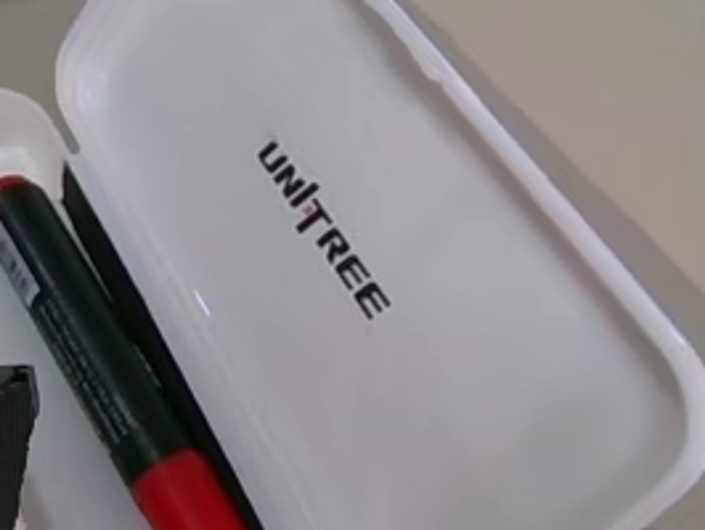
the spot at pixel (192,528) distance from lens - 206 mm
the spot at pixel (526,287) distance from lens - 185 mm
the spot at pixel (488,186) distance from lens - 192 mm
